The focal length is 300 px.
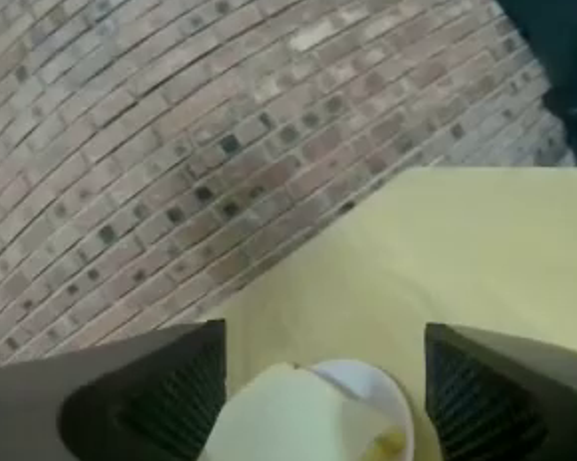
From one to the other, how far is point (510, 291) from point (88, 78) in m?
0.906

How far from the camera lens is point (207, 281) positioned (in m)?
0.787

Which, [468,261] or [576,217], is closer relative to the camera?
[576,217]

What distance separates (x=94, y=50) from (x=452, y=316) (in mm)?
899

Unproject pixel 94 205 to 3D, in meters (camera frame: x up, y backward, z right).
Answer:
(0.052, -0.711, -0.497)

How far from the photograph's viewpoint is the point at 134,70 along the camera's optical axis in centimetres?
63.8

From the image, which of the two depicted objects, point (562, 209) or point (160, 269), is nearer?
point (562, 209)

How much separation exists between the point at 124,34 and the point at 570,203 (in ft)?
2.985

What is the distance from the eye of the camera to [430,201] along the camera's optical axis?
396 mm

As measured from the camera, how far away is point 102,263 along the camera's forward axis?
74.9 cm

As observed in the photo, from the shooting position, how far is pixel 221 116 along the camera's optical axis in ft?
2.257

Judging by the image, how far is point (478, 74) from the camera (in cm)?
72.2

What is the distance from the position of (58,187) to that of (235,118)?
50.1 centimetres

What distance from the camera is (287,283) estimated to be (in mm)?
493

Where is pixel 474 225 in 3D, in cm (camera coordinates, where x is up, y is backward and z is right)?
(0.1, -28.5, 19.7)

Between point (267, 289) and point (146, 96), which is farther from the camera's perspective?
point (146, 96)

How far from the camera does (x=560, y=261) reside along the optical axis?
0.575 ft

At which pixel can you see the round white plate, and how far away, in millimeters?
(384, 406), 188 millimeters
